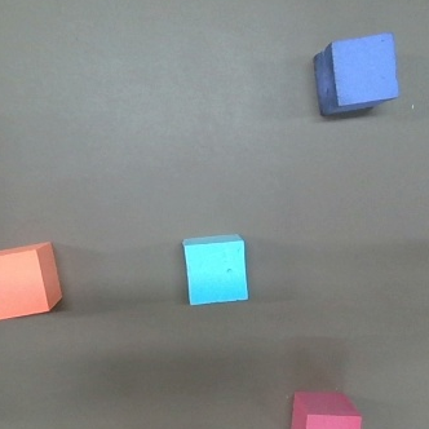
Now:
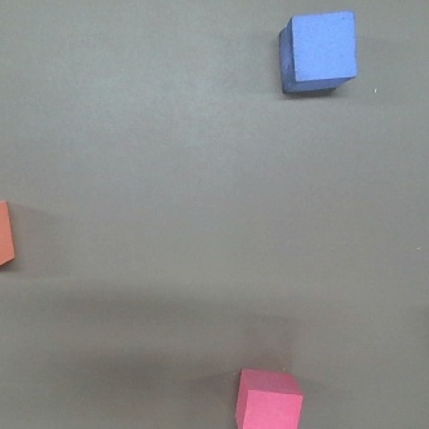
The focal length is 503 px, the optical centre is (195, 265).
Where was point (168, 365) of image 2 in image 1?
[221, 392]
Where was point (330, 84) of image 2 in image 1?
[369, 105]
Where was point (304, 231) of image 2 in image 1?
[349, 251]
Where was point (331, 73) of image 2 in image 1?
[374, 95]
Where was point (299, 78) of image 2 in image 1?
[341, 102]
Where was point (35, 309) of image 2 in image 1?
[85, 346]
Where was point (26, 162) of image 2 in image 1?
[69, 201]
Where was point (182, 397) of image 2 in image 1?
[237, 423]
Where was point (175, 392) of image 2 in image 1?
[229, 419]
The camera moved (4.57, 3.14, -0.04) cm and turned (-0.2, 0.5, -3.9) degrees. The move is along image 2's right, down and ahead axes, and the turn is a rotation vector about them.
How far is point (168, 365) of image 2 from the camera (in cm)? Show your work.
Match in image 1: (221, 392)
Lens distortion: small
Corrected for the turn = (221, 392) rotated by (0.2, -0.5, 3.9) degrees = (208, 391)
Shift in x = 208 - 168 = 40 px
Pixels from centre = 208 - 195 = 13 px
Depth = (focal length * move right - pixels from centre * move ahead) / shift = (503 * 4.57 - 13 * (-0.04)) / 40 = (2298.71 - (-0.52)) / 40 = 2299.23 / 40 = 57.5 cm
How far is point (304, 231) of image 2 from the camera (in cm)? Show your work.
Match in image 1: (349, 251)
Lens distortion: small
Corrected for the turn = (349, 251) rotated by (0.2, -0.5, 3.9) degrees = (345, 260)
Shift in x = 345 - 304 = 41 px
Pixels from centre = 345 - 195 = 150 px
Depth = (focal length * move right - pixels from centre * move ahead) / shift = (503 * 4.57 - 150 * (-0.04)) / 41 = (2298.71 - (-6)) / 41 = 2304.71 / 41 = 56.2 cm
